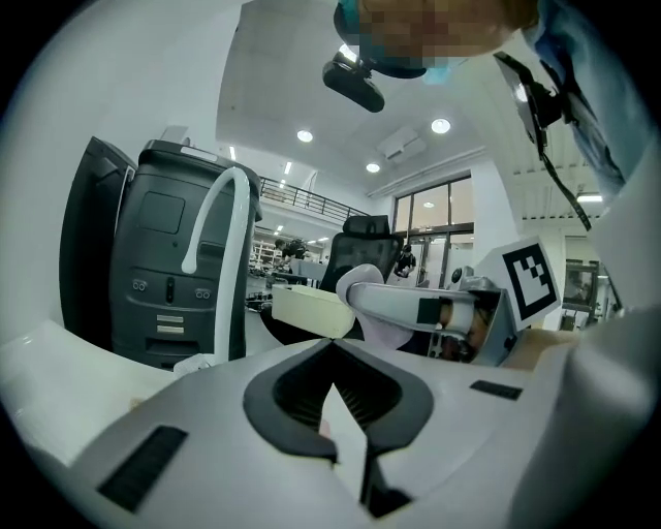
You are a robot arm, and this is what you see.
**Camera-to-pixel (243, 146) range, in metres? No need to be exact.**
4.4 meters from the camera.

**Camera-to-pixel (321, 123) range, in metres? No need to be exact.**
3.7 meters from the camera.

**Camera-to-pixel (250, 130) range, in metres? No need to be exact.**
3.9 meters from the camera.

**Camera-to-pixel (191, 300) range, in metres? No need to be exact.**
0.4 meters from the camera.

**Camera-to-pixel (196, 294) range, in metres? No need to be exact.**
0.4 meters from the camera.

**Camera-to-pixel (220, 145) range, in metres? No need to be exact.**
4.0 meters from the camera.

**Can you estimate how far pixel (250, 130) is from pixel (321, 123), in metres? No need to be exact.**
Looks like 2.4 meters.

